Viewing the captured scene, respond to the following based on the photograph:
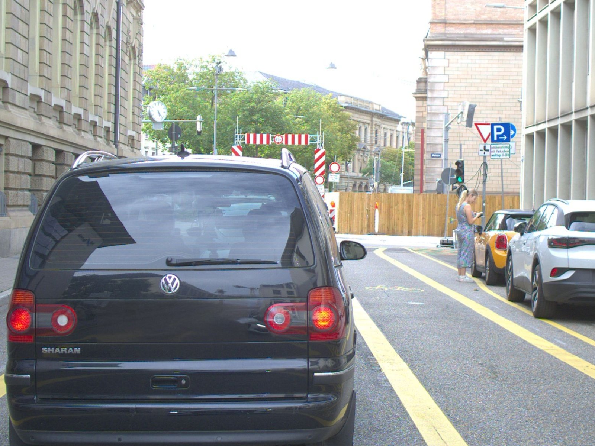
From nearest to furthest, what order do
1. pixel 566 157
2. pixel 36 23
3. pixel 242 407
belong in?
pixel 242 407, pixel 36 23, pixel 566 157

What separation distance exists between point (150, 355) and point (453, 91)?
59506 millimetres

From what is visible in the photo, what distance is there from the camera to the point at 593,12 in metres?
36.9

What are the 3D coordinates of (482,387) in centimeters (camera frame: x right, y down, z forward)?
(153, 134, 1050)

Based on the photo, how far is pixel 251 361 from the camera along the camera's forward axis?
19.1 feet

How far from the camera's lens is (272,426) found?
584 cm

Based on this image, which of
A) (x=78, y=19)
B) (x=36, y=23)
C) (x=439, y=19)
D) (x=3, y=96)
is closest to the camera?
(x=3, y=96)

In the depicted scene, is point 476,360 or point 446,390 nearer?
point 446,390

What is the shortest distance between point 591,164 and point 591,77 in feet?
8.17

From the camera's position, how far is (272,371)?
588 centimetres

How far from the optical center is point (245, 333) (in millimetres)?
5887

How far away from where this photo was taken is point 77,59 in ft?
120

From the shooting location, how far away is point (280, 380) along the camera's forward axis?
19.3 ft

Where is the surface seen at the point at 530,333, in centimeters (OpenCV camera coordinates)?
(275, 130, 1509)

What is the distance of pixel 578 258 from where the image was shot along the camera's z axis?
1641cm

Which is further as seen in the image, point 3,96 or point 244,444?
point 3,96

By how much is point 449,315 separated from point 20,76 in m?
15.0

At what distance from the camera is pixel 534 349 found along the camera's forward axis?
13485 mm

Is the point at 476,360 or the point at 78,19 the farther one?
the point at 78,19

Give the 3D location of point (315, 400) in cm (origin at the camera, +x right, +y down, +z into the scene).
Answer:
(8, 81, 587)

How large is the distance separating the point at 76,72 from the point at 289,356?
31.7 m

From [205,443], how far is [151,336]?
55 cm

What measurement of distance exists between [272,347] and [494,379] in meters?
5.38
